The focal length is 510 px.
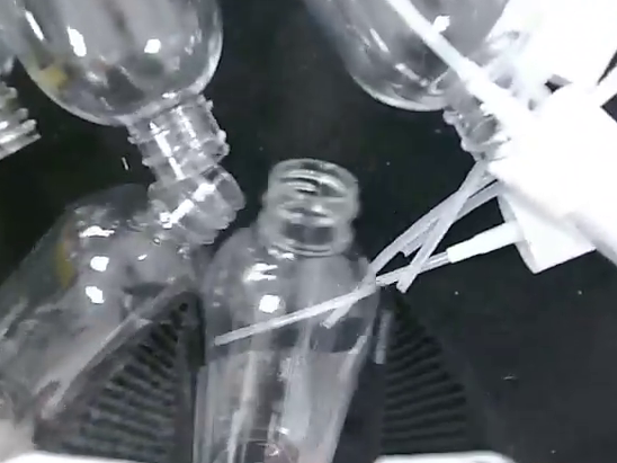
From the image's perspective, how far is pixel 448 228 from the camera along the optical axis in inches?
5.58

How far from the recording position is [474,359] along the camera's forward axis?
0.159 meters

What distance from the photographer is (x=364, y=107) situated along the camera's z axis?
0.130 metres

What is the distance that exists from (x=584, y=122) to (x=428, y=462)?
7.2cm

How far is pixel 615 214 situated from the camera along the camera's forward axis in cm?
11.0

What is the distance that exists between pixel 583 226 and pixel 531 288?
39 mm

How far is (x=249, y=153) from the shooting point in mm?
136

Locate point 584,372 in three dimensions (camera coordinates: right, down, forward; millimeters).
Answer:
(85, 43, 159)

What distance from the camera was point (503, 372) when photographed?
0.527 ft

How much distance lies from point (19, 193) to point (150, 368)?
78 mm

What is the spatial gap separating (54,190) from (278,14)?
80 mm

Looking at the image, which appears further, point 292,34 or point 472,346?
point 472,346

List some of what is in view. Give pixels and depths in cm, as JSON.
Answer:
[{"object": "spray tops", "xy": [574, 167], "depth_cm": 10.6}]

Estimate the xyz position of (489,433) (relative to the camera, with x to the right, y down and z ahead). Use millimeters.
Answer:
(30, 34, 86)

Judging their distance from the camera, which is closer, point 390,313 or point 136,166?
point 390,313

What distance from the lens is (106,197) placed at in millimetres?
140

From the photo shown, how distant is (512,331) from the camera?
0.154 m

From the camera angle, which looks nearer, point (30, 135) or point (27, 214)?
point (30, 135)
